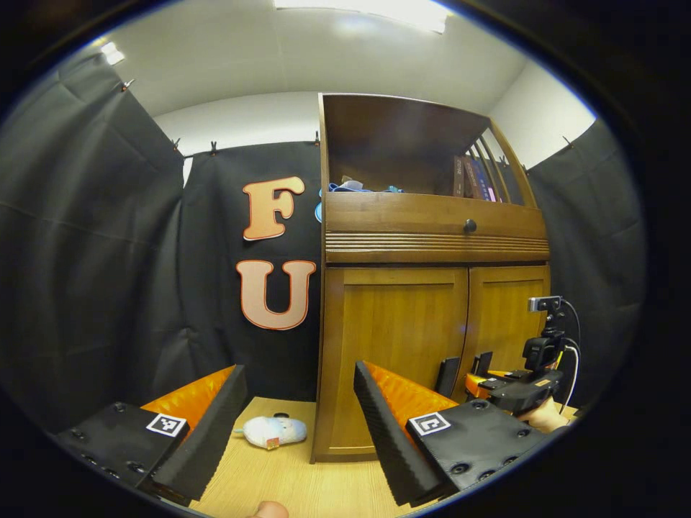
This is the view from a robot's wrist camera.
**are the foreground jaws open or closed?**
open

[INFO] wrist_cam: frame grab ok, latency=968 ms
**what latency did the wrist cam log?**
968 ms

**Depth of the spot at pixel (x=396, y=320) from the viewer? No need to be exact.**
16 in

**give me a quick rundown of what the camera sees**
A wooden cabinet with two doors, a drawer and an open shelf holding a few books stands on a light wood surface, with black cloth hung around it. Big letters F and U are on the cloth to the left, and a small pale plush-looking item lies near the cabinet's base. Black and orange gripper jaws are in the foreground, and another similar device with a camera and cables is on the right.

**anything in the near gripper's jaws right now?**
no, nothing between them

